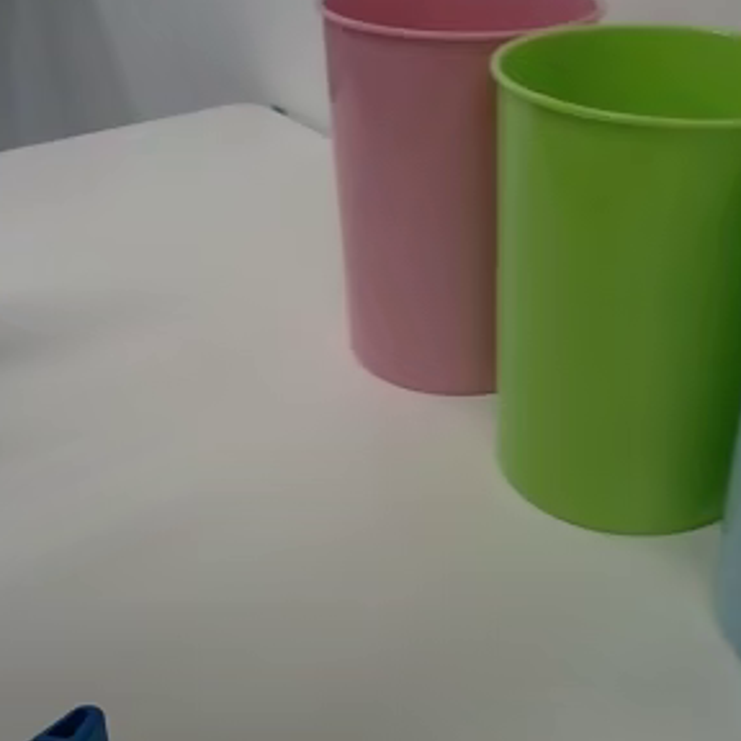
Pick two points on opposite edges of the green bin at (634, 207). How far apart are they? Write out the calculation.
Actual size ≈ 26.1 cm
Edges: (671, 27), (671, 531)
Size in pixels = 531 - 27 = 504 px
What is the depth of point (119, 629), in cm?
47.2
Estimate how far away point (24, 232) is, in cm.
83.3
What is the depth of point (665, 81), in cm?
53.2
